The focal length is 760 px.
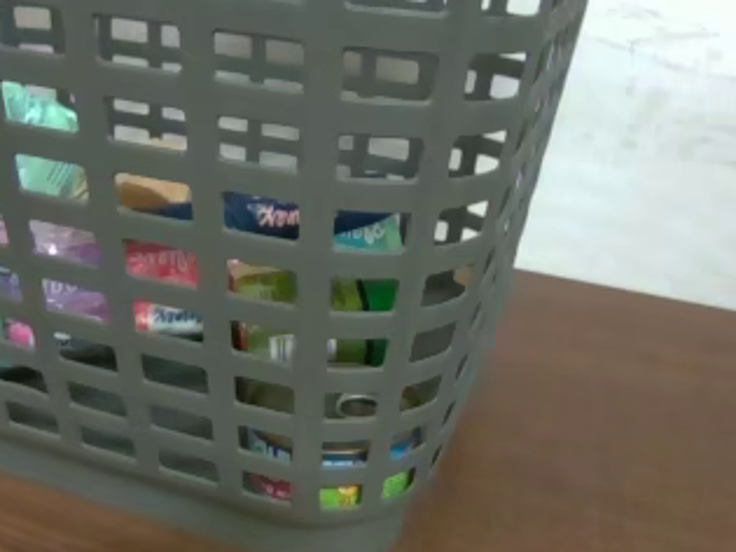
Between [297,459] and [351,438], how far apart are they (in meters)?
0.024

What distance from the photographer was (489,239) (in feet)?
0.807

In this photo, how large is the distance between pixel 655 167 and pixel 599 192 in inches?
1.75

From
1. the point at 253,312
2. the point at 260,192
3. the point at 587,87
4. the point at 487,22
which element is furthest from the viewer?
the point at 587,87

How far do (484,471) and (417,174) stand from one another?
22.2 cm

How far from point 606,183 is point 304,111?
422mm

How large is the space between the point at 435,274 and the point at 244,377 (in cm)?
8.1

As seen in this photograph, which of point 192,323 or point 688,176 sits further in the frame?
point 688,176

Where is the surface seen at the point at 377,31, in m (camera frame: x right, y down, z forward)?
(0.003, -0.061, 0.192)

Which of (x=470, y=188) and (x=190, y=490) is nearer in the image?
(x=470, y=188)

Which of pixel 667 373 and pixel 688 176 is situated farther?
pixel 688 176

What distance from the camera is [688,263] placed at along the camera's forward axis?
58.2cm

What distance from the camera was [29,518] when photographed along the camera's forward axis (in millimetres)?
339

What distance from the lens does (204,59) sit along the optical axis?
0.209 metres

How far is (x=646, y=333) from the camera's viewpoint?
0.539 meters

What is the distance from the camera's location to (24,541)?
0.327 m

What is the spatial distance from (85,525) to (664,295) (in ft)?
1.503

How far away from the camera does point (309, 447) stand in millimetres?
275

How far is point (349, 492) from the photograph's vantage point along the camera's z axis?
11.69 inches

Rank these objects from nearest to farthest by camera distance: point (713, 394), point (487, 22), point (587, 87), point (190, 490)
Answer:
1. point (487, 22)
2. point (190, 490)
3. point (713, 394)
4. point (587, 87)

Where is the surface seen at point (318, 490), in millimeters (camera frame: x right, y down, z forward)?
(-18, 82, 287)

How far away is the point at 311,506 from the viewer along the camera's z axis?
293 millimetres

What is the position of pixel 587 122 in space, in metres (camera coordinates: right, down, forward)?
(0.163, -0.113, 0.562)
